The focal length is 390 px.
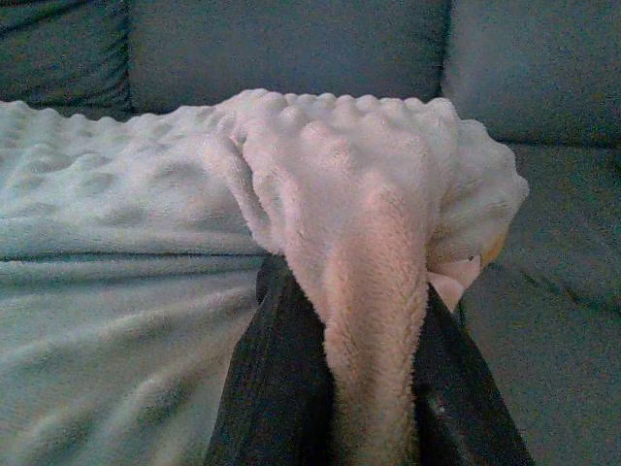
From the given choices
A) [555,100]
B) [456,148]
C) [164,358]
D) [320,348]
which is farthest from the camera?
[555,100]

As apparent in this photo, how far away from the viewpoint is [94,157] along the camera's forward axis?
135 millimetres

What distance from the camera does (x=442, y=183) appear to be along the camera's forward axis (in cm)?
10.7

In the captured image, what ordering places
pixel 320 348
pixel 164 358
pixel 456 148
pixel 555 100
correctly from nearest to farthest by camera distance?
pixel 320 348 < pixel 164 358 < pixel 456 148 < pixel 555 100

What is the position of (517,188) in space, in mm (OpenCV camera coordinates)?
(72, -14, 135)

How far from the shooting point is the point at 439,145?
11.9 centimetres

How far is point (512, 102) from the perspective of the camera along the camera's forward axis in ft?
1.804

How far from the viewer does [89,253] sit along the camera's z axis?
0.099 metres

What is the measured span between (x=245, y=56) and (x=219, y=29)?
5.6cm

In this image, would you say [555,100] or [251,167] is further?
[555,100]

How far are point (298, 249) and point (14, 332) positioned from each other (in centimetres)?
6.6

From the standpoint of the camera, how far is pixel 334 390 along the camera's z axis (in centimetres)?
6.2

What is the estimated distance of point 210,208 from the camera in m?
0.105

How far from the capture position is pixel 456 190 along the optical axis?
11.7cm

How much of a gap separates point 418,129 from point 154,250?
3.52 inches

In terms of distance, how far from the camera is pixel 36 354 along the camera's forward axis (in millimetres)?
79

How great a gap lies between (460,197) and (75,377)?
4.32 inches

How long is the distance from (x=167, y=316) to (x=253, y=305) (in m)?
0.022

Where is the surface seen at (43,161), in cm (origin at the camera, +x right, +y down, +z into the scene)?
(-9.4, -2.4, 13.6)

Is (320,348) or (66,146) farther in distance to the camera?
(66,146)

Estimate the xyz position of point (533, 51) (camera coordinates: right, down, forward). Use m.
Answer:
(0.300, -0.239, 0.523)

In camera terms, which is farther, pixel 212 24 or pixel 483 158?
pixel 212 24

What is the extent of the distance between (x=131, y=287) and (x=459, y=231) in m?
0.094
